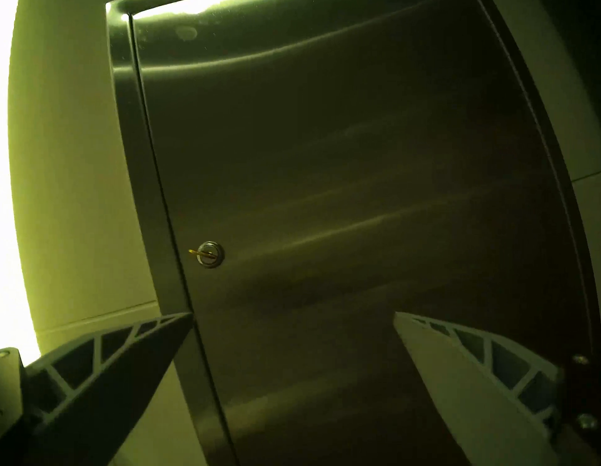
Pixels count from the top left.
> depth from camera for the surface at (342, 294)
0.253 m.
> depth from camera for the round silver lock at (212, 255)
0.244 m.
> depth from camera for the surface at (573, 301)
0.268 m.
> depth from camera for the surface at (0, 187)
0.232 m.
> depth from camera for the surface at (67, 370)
0.066 m.
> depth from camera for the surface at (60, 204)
0.239 m.
